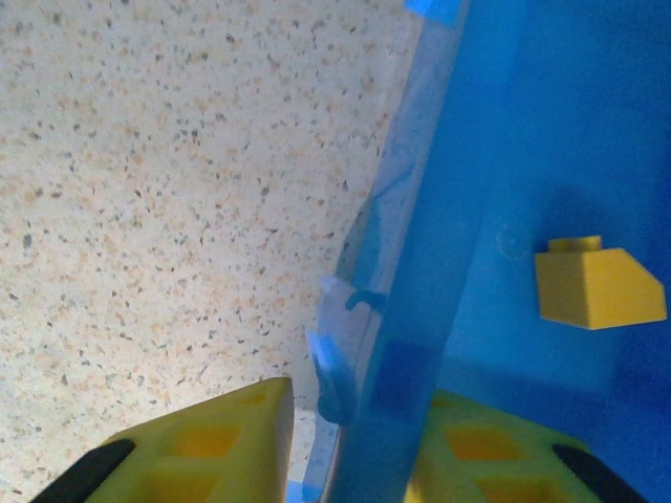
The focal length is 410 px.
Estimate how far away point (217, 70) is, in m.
0.169
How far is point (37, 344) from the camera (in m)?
0.161
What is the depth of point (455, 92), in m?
0.070
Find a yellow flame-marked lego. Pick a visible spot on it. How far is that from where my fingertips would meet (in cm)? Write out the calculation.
Where the fingertips would meet: at (340, 400), depth ≈ 9.3 cm
Yellow flame-marked lego: at (592, 287), depth ≈ 14.9 cm
Forward = object depth − fingertip depth = 14.9 − 9.3 = 5.6 cm
Right of the fingertips ≈ 9.4 cm
Down from the fingertips ≈ -2.1 cm
Distance = √(forward² + right² + down²) = √(5.6² + 9.4² + (-2.1)²) = 11.1 cm
